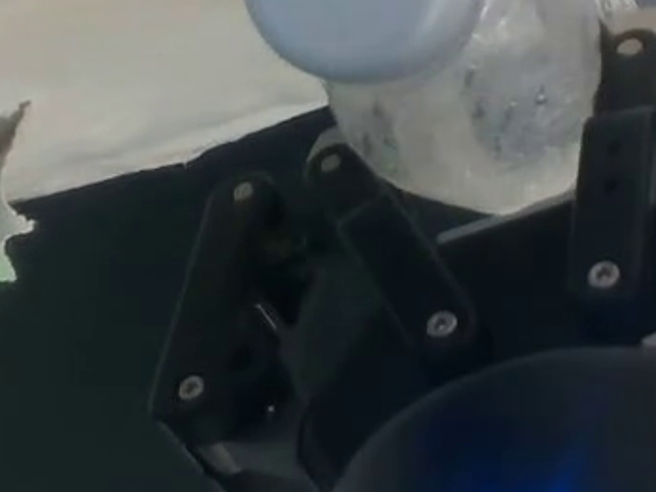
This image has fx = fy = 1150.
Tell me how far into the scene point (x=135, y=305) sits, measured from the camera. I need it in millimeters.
Approximately 1049 mm
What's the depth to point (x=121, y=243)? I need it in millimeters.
Approximately 1047 mm
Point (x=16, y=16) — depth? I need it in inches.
Approximately 11.0 in
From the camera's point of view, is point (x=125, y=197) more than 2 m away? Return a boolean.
False
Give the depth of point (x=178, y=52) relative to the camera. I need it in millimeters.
Approximately 413 mm
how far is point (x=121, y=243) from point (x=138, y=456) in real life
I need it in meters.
Approximately 0.191 m
